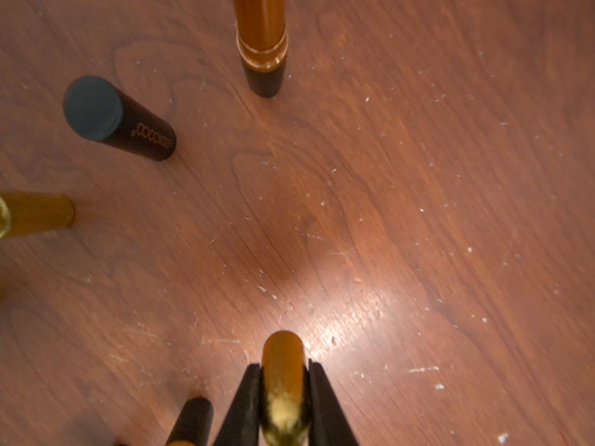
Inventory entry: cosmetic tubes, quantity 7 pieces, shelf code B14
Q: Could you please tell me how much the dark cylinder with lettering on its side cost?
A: Sorry, the photo doesn't show what the dark cylinder cost.
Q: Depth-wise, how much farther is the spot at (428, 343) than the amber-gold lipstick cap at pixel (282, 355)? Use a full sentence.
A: How much farther the spot at (428, 343) is than the amber-gold lipstick cap at pixel (282, 355) from the camera: 7.2 cm.
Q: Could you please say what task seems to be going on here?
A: Picking up or placing small tubes
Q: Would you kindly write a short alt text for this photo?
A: A gripper holds a shiny gold tube above a scratched brown wooden surface, with other small tubes nearby.
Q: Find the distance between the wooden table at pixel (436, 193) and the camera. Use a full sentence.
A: The wooden table at pixel (436, 193) sits 14.6 cm from the camera.
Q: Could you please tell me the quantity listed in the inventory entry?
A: 7 pieces
